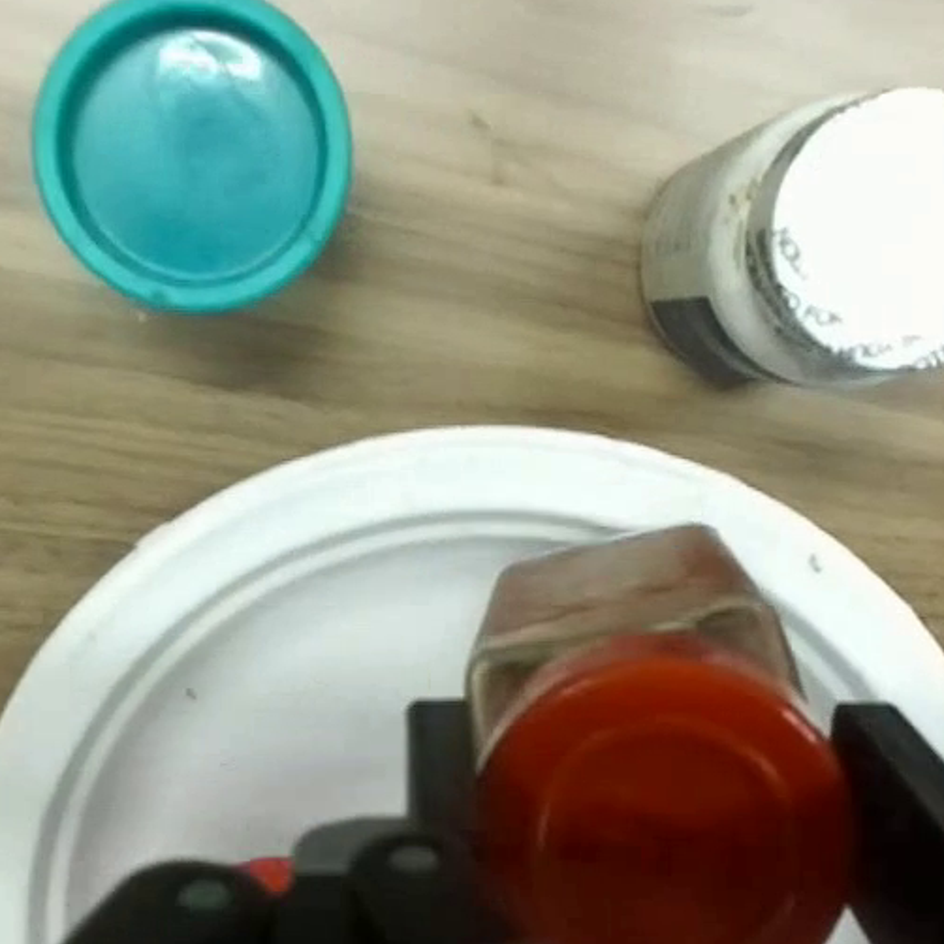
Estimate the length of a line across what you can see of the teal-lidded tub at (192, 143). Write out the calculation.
Physical size: about 5.0 cm
Opposite edges: (32, 147), (352, 147)
Size in pixels = 352 - 32 = 320 px
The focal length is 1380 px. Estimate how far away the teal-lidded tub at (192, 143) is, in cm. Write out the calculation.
Depth = focal length * physical size / size in pixels = 1380 * 5.0 / 320 = 21.6 cm
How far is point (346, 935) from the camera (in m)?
0.121
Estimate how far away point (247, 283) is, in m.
0.223
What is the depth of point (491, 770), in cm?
15.6
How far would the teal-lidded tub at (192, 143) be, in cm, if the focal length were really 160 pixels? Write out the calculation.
Depth = focal length * physical size / size in pixels = 160 * 5.0 / 320 = 2.5 cm
